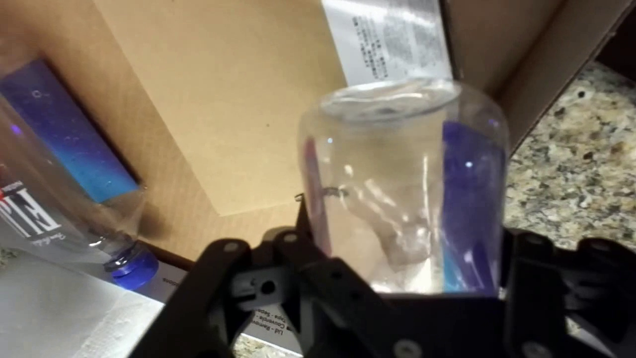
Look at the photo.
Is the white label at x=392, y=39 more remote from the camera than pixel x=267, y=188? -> nope
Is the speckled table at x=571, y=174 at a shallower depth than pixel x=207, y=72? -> nope
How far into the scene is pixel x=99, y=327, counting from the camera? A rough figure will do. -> 28 cm
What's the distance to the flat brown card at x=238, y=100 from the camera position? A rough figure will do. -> 20 cm
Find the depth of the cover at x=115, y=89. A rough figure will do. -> 24 cm
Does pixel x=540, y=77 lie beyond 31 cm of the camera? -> nope
